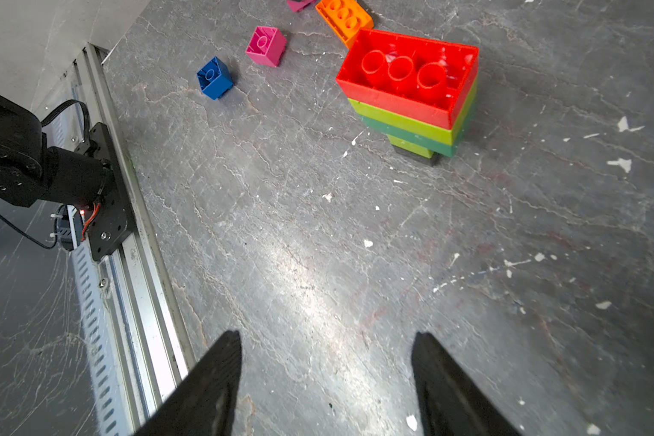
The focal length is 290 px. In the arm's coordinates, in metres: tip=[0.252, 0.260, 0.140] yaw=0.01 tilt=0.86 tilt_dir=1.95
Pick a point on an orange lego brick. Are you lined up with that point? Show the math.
Orange lego brick: at (341, 11)
Spot straight below the gripper: (402, 311)
Gap right in the picture ≈ -0.037 m
Gap up in the picture ≈ 0.258 m
Picture right, in the arm's axes = (cos(yaw), sin(yaw)) = (cos(0.01), sin(0.01)) = (1.000, 0.010)
Picture up, in the arm's axes = (-sin(yaw), cos(yaw)) = (-0.010, 1.000)
Move = gap right * picture right + gap up * picture up = -0.037 * (1.000, 0.010) + 0.258 * (-0.010, 1.000) = (-0.040, 0.258) m
New position = tip + move = (0.252, 0.260) + (-0.040, 0.258) = (0.212, 0.518) m
Length of the move = sqrt((-0.040)^2 + 0.258^2) = 0.261 m
Lined up (within 0.02 m)? 0.261 >= 0.02, so no
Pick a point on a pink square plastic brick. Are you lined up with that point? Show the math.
Pink square plastic brick: at (266, 45)
Spot straight below the gripper: (402, 311)
Gap right in the picture ≈ -0.121 m
Gap up in the picture ≈ 0.243 m
Picture right, in the arm's axes = (cos(yaw), sin(yaw)) = (cos(0.01), sin(0.01)) = (1.000, 0.010)
Picture up, in the arm's axes = (-sin(yaw), cos(yaw)) = (-0.010, 1.000)
Move = gap right * picture right + gap up * picture up = -0.121 * (1.000, 0.010) + 0.243 * (-0.010, 1.000) = (-0.123, 0.242) m
New position = tip + move = (0.252, 0.260) + (-0.123, 0.242) = (0.129, 0.502) m
Length of the move = sqrt((-0.123)^2 + 0.242^2) = 0.271 m
Lined up (within 0.02 m)? 0.271 >= 0.02, so no
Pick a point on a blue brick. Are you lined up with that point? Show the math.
Blue brick: at (213, 77)
Spot straight below the gripper: (402, 311)
Gap right in the picture ≈ -0.194 m
Gap up in the picture ≈ 0.227 m
Picture right, in the arm's axes = (cos(yaw), sin(yaw)) = (cos(0.01), sin(0.01)) = (1.000, 0.010)
Picture up, in the arm's axes = (-sin(yaw), cos(yaw)) = (-0.010, 1.000)
Move = gap right * picture right + gap up * picture up = -0.194 * (1.000, 0.010) + 0.227 * (-0.010, 1.000) = (-0.196, 0.225) m
New position = tip + move = (0.252, 0.260) + (-0.196, 0.225) = (0.056, 0.485) m
Length of the move = sqrt((-0.196)^2 + 0.225^2) = 0.298 m
Lined up (within 0.02 m)? 0.298 >= 0.02, so no
